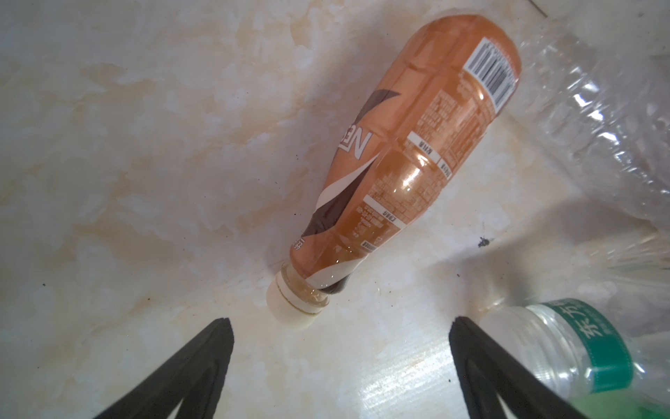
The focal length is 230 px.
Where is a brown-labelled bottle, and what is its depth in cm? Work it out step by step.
Pixel: (399, 155)
Edges: (340, 139), (431, 204)
Apparent size = sqrt((431 - 340)^2 + (204 - 139)^2) = 112 px
Physical size ≈ 5.4 cm
Distance = focal length * physical size / apparent size = 230 * 5.4 / 112 = 11.1 cm
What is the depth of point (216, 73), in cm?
15.9
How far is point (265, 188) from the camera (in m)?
0.157
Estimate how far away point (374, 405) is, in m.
0.153
